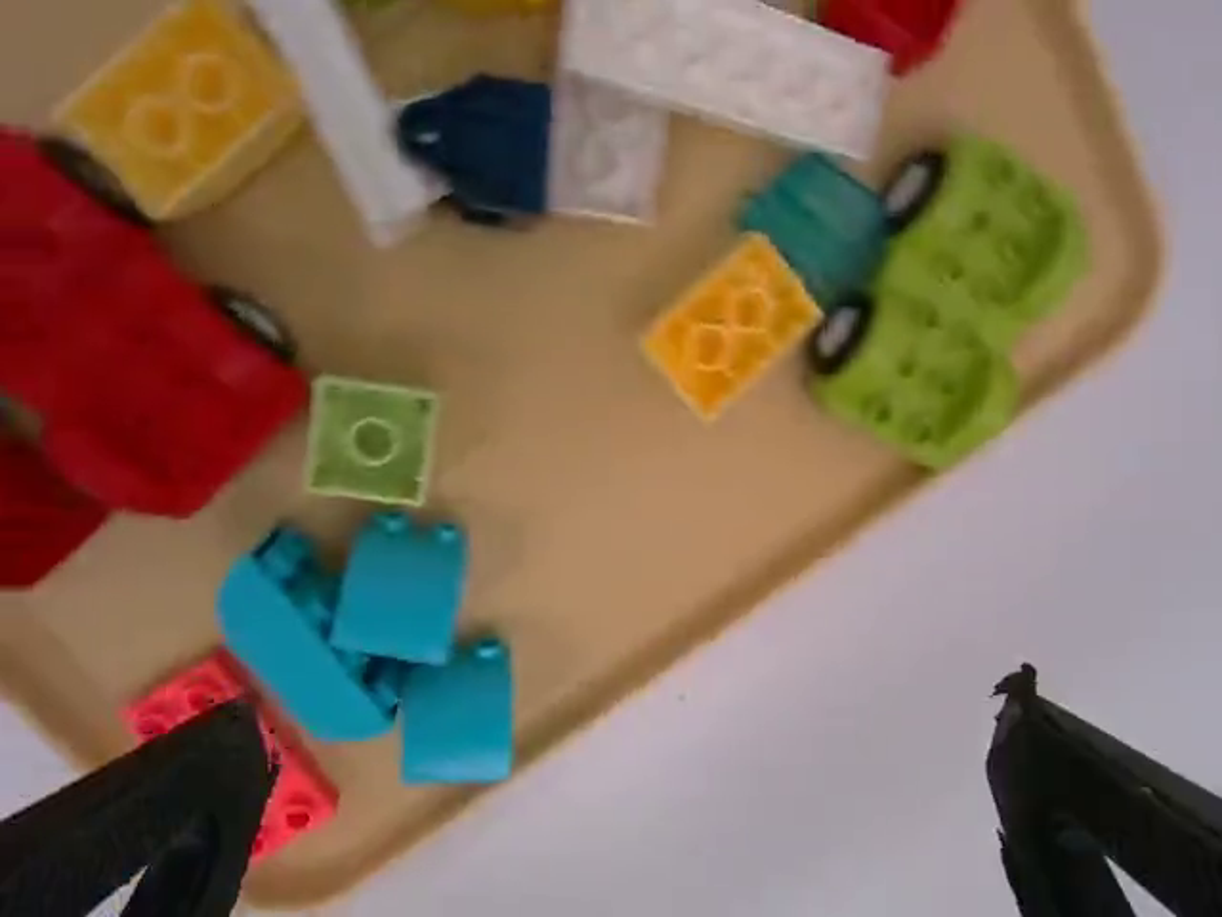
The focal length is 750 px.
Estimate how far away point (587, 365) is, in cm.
23.5
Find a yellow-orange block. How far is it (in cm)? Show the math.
Location: (730, 325)
Opposite edges: (670, 384), (792, 271)
Size in pixels = √((792 − 670)² + (384 − 271)²) = 166 px
Actual size ≈ 4.9 cm
Depth = focal length × actual size / size in pixels = 750 × 4.9 / 166 = 22.1 cm
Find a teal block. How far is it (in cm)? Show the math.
Location: (812, 228)
Opposite edges: (775, 178), (871, 272)
Size in pixels = √((871 − 775)² + (272 − 178)²) = 134 px
Actual size ≈ 4.1 cm
Depth = focal length × actual size / size in pixels = 750 × 4.1 / 134 = 22.9 cm
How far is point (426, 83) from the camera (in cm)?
21.1
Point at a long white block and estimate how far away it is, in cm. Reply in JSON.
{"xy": [730, 65], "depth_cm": 20.4}
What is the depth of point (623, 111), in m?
0.209
